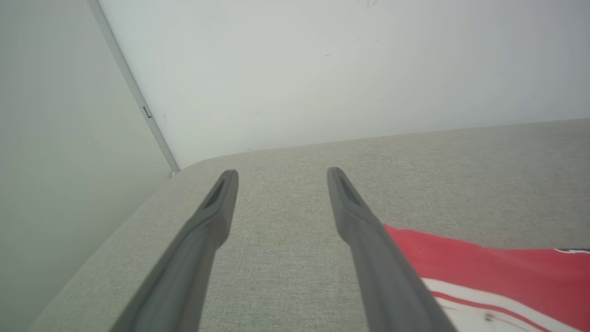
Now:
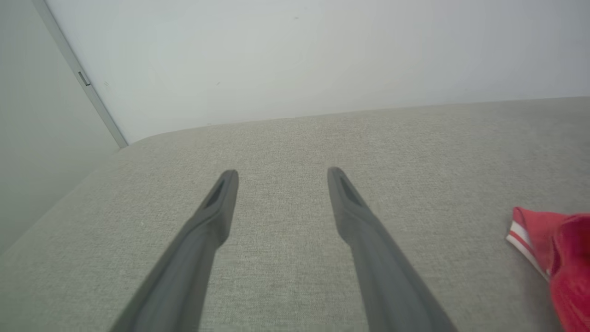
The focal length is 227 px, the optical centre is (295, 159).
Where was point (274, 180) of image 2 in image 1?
[315, 198]
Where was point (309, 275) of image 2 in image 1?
[351, 276]
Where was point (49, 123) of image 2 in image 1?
[119, 149]
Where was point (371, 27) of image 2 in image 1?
[397, 61]
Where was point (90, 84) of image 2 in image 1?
[151, 116]
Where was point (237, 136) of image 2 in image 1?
[279, 160]
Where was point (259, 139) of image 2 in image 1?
[299, 163]
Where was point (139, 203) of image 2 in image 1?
hidden
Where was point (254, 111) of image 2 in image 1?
[290, 137]
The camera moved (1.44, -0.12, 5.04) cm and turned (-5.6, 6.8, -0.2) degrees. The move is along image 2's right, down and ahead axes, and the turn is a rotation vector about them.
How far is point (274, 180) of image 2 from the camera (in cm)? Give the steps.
Same point in image 1: (315, 198)
Lens distortion: small
With the camera's turn undone = (315, 198) rotated by (5.6, -6.8, 0.2) degrees = (288, 175)
Shift in x = 288 - 274 = 14 px
Pixels from centre = 288 - 295 = -7 px
Depth = (focal length * move right - pixels from centre * move ahead) / shift = (227 * 1.44 - (-7) * 5.04) / 14 = (326.88 - (-35.28)) / 14 = 362.16 / 14 = 25.9 cm
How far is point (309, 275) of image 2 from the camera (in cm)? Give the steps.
Same point in image 1: (351, 276)
Lens distortion: small
With the camera's turn undone = (351, 276) rotated by (5.6, -6.8, 0.2) degrees = (321, 247)
Shift in y = 247 - 275 = -28 px
Pixels from centre = 247 - 159 = 88 px
Depth = (focal length * move down - pixels from centre * move ahead) / shift = (227 * (-0.12) - 88 * 5.04) / (-28) = (-27.24 - 443.52) / (-28) = -470.76 / (-28) = 16.8 cm
